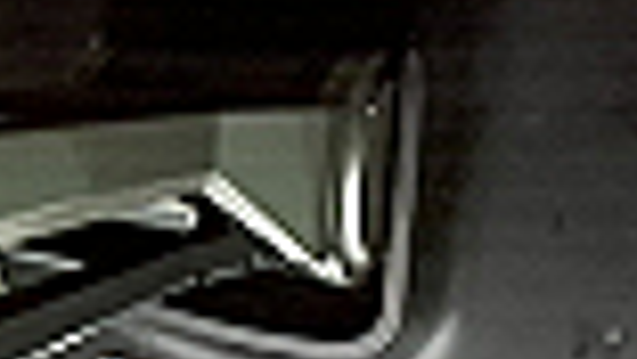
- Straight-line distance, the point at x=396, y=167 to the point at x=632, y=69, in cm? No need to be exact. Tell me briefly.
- distance from the point at x=396, y=167 to the point at x=632, y=69 is roughly 12 cm
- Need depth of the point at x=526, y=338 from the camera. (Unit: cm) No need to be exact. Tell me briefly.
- The point at x=526, y=338 has a depth from the camera of 40 cm.
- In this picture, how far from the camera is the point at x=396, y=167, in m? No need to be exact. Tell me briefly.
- The camera sees the point at x=396, y=167 at a depth of 0.38 m.
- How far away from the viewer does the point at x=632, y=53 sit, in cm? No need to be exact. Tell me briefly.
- The point at x=632, y=53 appears at a camera distance of 37 cm.
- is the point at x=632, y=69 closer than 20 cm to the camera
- Nope.
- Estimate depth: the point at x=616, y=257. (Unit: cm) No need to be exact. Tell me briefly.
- The z-distance from the camera to the point at x=616, y=257 is 38 cm.
